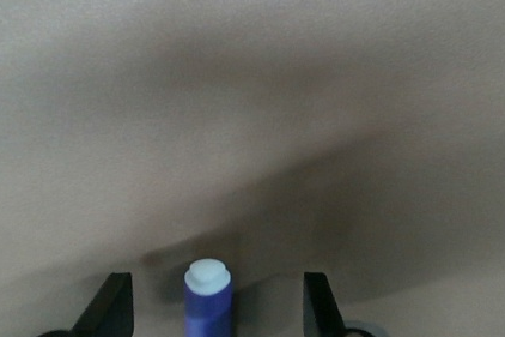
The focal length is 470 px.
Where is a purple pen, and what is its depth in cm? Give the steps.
Location: (208, 332)
Edge pixels: (184, 331), (232, 330)
Apparent span = √((232 − 184)² + (331 − 330)²) = 48 px
Physical span ≈ 1.5 cm
Distance from the camera = focal length × physical span / apparent span = 470 × 1.5 / 48 = 14.7 cm
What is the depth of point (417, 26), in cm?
13.3
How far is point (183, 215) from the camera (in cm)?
14.9
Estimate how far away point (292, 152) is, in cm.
14.3
